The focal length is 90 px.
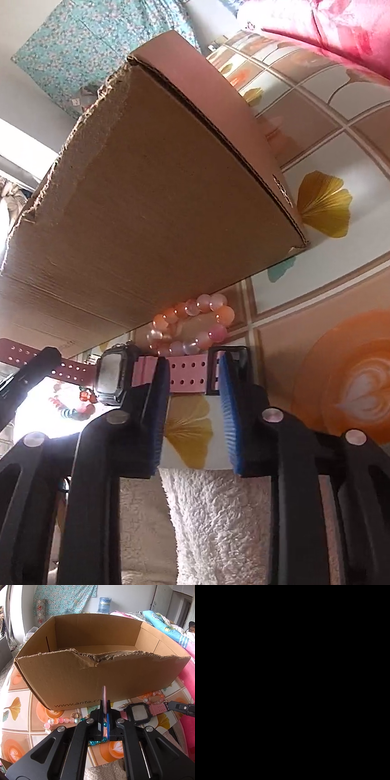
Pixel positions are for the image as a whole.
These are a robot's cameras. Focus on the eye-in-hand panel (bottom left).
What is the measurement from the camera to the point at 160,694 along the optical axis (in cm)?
17.9

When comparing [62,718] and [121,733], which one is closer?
[121,733]

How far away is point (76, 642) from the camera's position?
0.277m

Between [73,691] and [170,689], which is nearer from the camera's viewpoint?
[73,691]

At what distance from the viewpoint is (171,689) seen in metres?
0.199

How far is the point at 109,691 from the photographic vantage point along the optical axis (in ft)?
0.421

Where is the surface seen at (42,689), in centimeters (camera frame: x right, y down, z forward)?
(-6.5, 0.9, 9.4)

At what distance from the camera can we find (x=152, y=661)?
0.097 m

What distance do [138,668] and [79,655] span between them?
70mm

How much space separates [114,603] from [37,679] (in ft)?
7.633

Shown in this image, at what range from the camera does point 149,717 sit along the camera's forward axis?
135mm

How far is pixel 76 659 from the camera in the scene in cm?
7.3

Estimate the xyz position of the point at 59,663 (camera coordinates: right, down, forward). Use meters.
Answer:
(-0.033, -0.016, 0.073)

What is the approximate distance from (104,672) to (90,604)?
2.172 metres

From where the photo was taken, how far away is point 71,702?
131 mm

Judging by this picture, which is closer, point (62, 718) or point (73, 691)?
point (73, 691)

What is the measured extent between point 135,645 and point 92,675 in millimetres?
311
